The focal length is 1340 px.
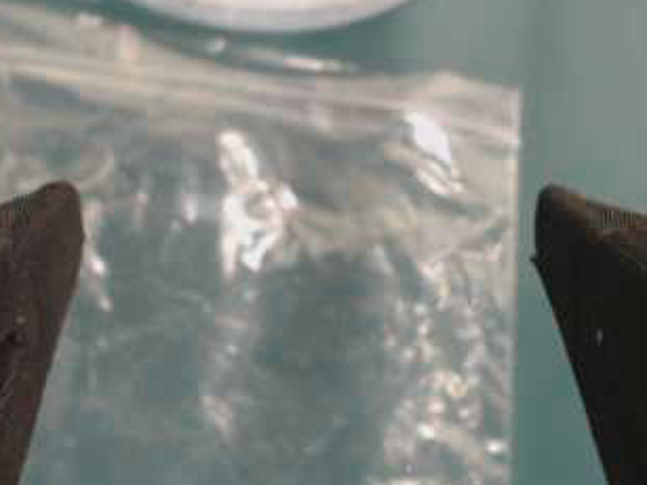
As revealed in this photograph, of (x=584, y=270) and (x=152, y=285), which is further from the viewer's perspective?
(x=152, y=285)

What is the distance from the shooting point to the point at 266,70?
422 millimetres

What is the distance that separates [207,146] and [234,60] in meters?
0.035

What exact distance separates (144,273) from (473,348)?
0.313ft

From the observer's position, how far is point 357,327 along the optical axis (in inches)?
15.02

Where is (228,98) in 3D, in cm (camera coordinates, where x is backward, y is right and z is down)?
(-41.4, -2.9, -4.5)

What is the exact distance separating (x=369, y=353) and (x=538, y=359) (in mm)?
49

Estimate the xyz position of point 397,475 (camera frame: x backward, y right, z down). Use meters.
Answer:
(-0.361, 0.020, 0.062)

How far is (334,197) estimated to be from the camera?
40.2cm

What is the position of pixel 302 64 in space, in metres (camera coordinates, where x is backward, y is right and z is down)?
(-0.426, -0.007, -0.057)

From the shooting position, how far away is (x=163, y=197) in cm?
39.2

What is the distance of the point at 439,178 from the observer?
16.23 inches

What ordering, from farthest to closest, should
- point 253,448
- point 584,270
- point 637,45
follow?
point 637,45
point 253,448
point 584,270

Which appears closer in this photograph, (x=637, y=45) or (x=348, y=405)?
(x=348, y=405)

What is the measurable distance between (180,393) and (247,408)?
0.018 meters

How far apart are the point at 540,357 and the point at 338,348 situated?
0.194 ft

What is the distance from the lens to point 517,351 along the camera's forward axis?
0.386m

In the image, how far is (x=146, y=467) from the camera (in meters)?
0.350

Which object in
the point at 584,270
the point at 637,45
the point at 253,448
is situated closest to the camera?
the point at 584,270

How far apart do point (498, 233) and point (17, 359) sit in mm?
279

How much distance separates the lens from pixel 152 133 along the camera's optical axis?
402mm

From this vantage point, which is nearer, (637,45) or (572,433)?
(572,433)

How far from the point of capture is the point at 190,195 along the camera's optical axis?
39.4cm
